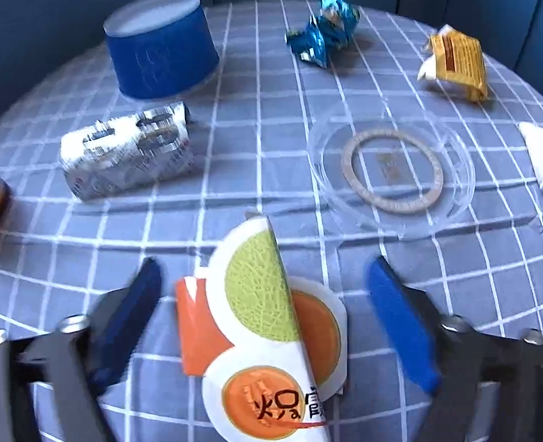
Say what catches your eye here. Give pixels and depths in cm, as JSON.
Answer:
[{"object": "checked tablecloth", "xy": [490, 263], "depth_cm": 12.2}, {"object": "folded melon-print wrapper", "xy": [270, 344], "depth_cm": 7.9}]

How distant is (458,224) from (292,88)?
0.131 meters

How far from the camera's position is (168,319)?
0.119m

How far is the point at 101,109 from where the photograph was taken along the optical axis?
18.9 cm

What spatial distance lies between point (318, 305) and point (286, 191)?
0.197ft

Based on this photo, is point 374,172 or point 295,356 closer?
point 295,356

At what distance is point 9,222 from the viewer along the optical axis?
0.473ft

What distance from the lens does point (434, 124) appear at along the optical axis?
0.550ft

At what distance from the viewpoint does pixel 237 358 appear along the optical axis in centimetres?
7.7

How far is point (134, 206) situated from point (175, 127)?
4.5 centimetres

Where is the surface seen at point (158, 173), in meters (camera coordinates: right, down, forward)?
(-0.058, -0.024, 0.151)

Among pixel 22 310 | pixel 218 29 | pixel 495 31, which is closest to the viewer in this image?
pixel 22 310

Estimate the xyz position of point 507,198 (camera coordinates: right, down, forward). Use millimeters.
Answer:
(134, -8, 139)

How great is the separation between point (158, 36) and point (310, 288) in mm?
164

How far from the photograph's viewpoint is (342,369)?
0.102 meters

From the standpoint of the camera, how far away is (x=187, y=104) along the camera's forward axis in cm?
18.4

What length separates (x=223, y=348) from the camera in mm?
79

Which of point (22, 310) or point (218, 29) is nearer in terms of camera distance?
point (22, 310)
